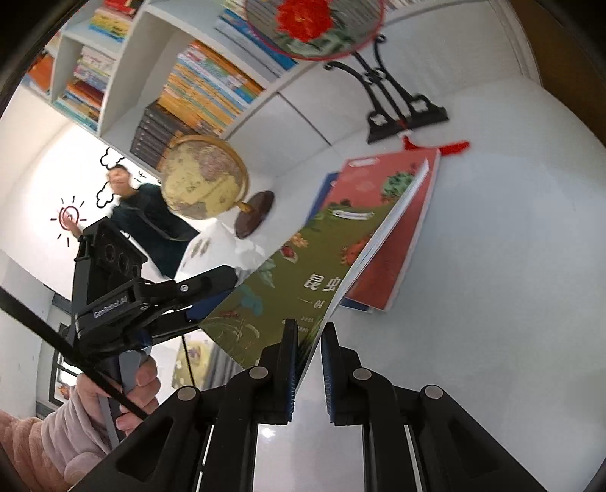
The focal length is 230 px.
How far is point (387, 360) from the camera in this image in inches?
7.28

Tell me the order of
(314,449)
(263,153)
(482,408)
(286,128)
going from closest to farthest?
(482,408)
(314,449)
(286,128)
(263,153)

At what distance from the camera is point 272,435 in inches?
8.57

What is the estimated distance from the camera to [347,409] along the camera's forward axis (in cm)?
6.5

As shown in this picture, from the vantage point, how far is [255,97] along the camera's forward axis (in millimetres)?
405

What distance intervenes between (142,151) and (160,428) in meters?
0.765

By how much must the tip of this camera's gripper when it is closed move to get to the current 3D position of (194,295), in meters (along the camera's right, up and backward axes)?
(-0.078, 0.018, -0.015)

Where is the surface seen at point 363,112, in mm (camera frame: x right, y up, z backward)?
(112, 306, -370)

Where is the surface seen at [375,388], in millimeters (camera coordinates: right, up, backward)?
(23, -40, -69)

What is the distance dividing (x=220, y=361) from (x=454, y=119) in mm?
512

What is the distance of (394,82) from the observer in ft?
0.800

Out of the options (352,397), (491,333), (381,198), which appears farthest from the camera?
(381,198)

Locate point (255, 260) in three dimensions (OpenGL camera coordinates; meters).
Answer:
(-0.096, 0.016, -0.431)

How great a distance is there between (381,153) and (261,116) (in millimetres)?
274

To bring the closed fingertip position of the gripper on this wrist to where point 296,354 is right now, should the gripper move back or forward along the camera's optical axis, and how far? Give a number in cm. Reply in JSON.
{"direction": "back", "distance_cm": 3.3}

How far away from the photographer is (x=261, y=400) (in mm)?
68

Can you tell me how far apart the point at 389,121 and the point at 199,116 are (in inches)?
18.00

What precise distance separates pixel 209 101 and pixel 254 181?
0.840 feet

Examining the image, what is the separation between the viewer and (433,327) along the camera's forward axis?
6.71 inches

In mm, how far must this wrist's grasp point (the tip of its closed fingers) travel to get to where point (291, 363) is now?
44

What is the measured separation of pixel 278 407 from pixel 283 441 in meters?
0.202

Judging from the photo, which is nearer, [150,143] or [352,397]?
[352,397]

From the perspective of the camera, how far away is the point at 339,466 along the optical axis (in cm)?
15.4

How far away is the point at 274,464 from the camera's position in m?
0.193

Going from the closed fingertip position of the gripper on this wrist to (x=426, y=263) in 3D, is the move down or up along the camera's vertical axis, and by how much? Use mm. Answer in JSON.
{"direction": "up", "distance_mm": 42}

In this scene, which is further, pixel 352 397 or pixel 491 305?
pixel 491 305

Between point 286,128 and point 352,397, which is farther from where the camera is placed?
point 286,128
